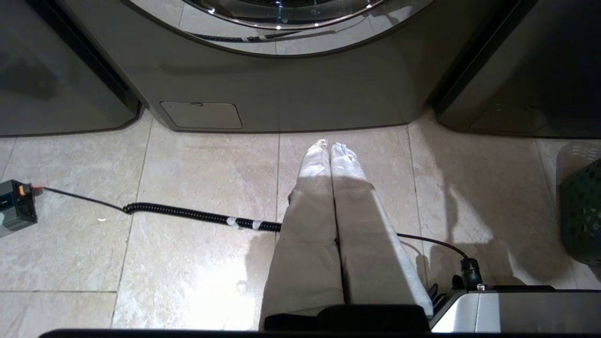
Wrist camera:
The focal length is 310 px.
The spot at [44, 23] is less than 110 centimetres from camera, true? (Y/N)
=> Y
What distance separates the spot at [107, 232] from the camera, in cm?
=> 69.2
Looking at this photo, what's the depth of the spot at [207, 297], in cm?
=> 64.4
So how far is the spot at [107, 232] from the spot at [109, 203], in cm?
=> 6.6
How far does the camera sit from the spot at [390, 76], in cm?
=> 57.9
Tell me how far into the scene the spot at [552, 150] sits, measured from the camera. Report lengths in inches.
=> 30.1
